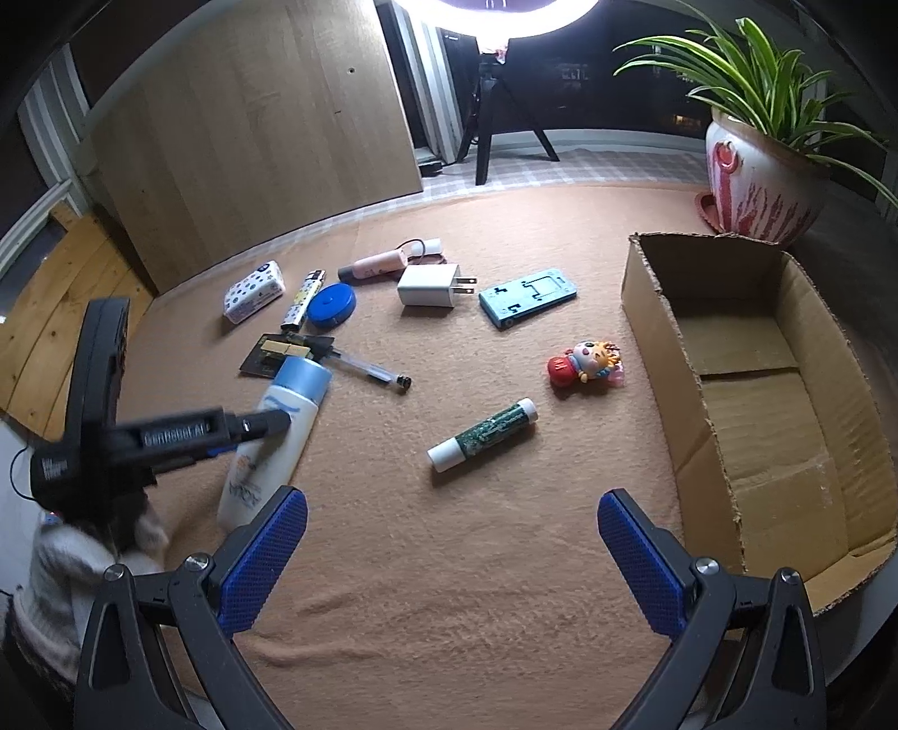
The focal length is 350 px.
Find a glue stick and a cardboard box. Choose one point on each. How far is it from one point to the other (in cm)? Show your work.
Glue stick: pixel (519, 416), depth ≈ 20.6 cm
Cardboard box: pixel (696, 320), depth ≈ 22.4 cm
Gap in the image plane ≈ 17.2 cm
Depth gap = 22.4 − 20.6 = 1.8 cm
Distance = √(gap in the image plane² + depth gap²) = √(17.2² + 1.8²) = 17.3 cm
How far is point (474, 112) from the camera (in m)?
0.365
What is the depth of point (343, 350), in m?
0.286
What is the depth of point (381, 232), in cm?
37.9
